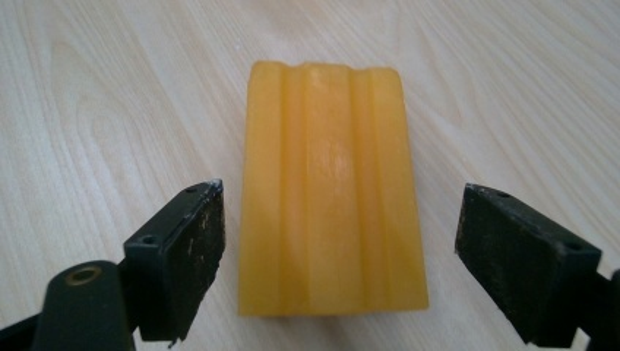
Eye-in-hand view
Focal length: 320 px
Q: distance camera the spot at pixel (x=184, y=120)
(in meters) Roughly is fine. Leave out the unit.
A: 0.16
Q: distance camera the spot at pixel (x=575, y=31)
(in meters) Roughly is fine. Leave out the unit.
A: 0.21
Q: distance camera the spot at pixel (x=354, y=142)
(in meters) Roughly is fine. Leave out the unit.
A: 0.14
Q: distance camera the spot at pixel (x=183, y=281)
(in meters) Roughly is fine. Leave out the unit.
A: 0.07
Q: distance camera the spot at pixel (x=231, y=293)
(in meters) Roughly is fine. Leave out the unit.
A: 0.14
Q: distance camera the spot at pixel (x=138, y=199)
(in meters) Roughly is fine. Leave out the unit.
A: 0.15
